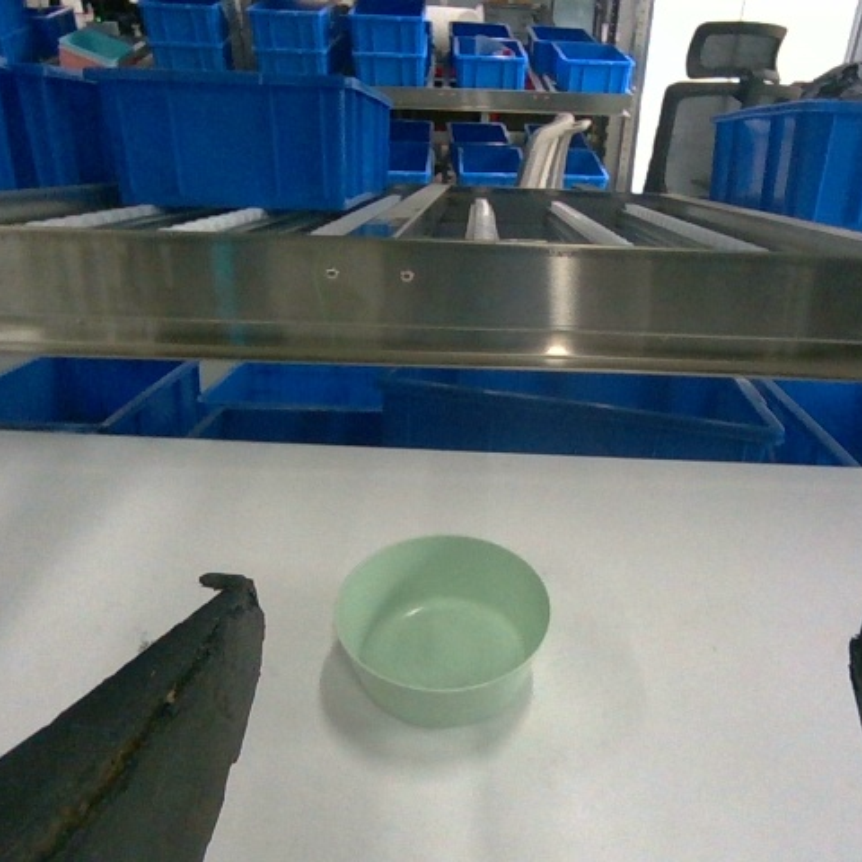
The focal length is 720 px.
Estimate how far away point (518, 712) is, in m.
0.389
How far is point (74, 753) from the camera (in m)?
0.067
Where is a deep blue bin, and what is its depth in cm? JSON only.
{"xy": [203, 139], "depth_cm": 94.0}
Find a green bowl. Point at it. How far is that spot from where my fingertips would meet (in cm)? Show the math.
Where the fingertips would meet: at (559, 609), depth ≈ 10.1 cm
Green bowl: at (442, 615), depth ≈ 44.7 cm
Ahead = object depth - fingertip depth = 44.7 - 10.1 = 34.6 cm
Right of the fingertips ≈ -4.2 cm
Down from the fingertips ≈ 8.2 cm
Straight-line distance = √(ahead² + right² + down²) = √(34.6² + (-4.2)² + 8.2²) = 35.8 cm
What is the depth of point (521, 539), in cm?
52.0
